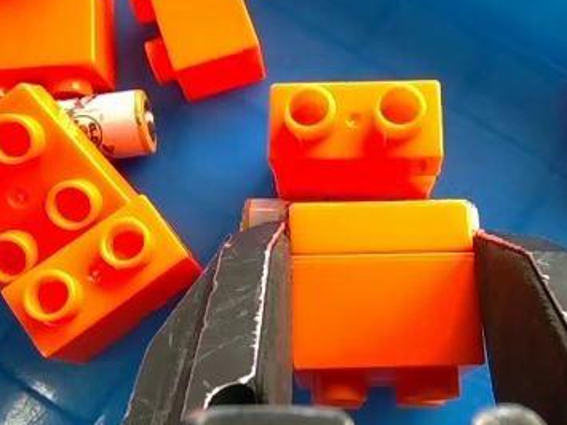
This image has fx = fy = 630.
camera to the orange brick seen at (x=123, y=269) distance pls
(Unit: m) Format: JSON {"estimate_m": 0.113}
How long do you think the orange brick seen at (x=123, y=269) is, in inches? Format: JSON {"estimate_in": 1.2}
